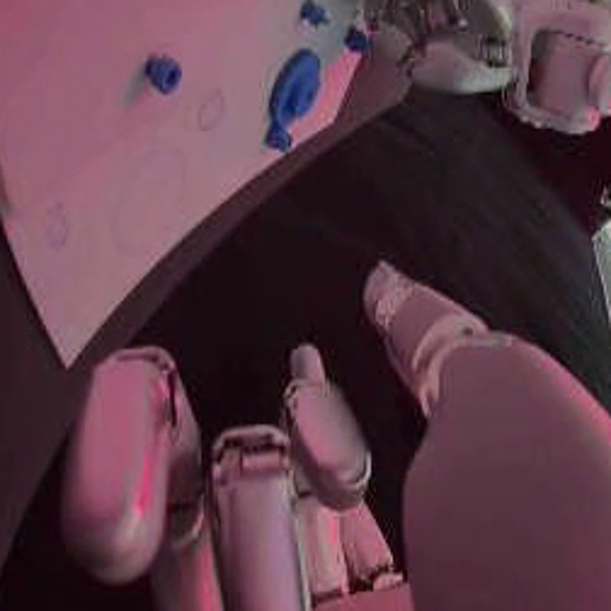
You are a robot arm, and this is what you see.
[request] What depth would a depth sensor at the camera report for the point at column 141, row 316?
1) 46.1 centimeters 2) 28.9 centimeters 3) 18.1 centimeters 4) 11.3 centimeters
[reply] 2
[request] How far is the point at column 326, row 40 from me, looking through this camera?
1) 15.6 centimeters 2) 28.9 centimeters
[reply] 2
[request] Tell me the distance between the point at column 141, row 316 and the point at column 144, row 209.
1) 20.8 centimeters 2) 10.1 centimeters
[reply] 2
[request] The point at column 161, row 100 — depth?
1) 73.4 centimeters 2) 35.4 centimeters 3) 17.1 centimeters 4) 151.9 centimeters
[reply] 3
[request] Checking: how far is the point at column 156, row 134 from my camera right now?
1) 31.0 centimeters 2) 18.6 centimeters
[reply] 2
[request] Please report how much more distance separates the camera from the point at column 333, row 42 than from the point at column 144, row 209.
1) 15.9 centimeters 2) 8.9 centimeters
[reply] 2
